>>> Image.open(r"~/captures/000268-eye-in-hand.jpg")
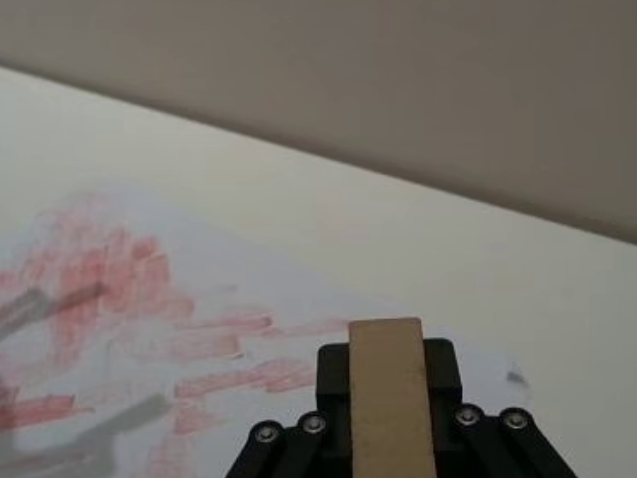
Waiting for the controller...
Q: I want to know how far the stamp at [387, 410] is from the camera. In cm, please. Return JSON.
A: {"estimate_cm": 14.7}
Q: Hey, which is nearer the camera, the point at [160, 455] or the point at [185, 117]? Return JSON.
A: {"estimate": "point at [160, 455]"}
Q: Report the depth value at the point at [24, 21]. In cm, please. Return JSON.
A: {"estimate_cm": 53.2}
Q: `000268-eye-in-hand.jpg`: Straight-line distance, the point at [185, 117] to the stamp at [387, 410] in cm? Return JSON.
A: {"estimate_cm": 39.7}
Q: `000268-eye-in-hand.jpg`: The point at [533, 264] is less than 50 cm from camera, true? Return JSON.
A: {"estimate": true}
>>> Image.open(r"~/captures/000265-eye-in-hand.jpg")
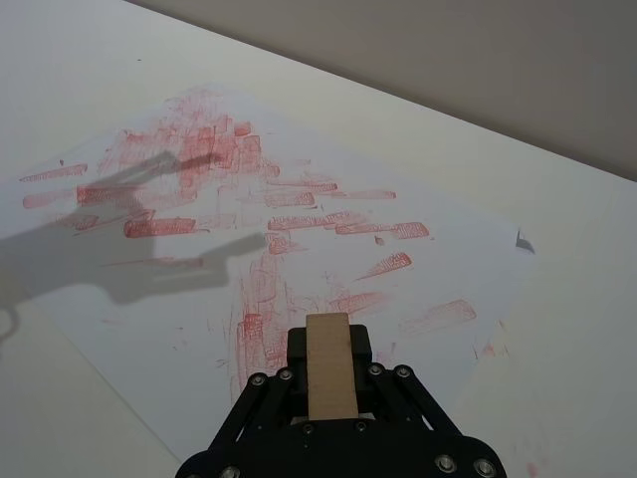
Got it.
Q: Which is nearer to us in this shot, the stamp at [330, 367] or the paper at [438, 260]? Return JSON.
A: {"estimate": "stamp"}
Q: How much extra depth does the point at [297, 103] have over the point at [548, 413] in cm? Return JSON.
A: {"estimate_cm": 15.2}
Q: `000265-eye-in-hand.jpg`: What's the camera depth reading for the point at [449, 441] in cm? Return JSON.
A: {"estimate_cm": 10.3}
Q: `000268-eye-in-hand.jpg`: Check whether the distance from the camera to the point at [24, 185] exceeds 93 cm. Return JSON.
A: {"estimate": false}
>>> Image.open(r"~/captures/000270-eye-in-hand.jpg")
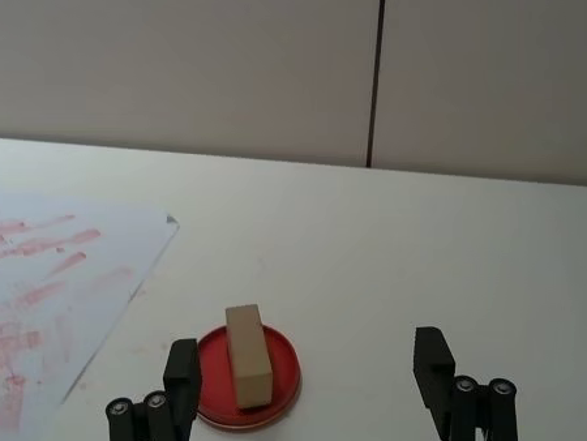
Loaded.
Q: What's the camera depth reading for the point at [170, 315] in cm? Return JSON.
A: {"estimate_cm": 34.0}
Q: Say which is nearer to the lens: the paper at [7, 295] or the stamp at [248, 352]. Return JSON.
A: {"estimate": "stamp"}
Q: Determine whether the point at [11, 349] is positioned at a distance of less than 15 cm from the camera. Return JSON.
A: {"estimate": false}
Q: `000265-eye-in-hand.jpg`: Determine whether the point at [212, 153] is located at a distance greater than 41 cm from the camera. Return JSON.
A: {"estimate": false}
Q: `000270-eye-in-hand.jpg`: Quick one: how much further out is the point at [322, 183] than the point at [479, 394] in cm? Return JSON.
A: {"estimate_cm": 31.5}
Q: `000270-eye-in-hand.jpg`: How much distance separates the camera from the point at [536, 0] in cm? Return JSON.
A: {"estimate_cm": 37.4}
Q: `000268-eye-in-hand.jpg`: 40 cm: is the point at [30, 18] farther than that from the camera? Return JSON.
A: {"estimate": true}
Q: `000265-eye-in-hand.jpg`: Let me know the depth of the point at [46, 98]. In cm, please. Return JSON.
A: {"estimate_cm": 31.7}
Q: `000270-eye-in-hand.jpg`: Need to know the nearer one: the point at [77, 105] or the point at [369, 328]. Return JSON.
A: {"estimate": "point at [369, 328]"}
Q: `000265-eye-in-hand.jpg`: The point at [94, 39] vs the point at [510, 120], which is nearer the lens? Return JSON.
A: {"estimate": "point at [510, 120]"}
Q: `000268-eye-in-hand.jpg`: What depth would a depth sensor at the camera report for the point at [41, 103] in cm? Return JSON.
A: {"estimate_cm": 51.2}
